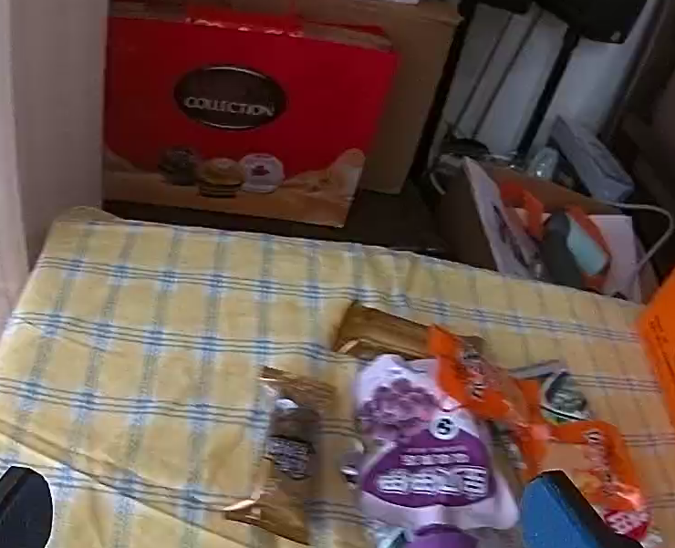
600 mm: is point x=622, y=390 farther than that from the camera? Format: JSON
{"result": false}
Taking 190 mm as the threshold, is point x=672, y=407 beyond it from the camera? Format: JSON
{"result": true}
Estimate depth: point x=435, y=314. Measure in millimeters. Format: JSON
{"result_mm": 354}
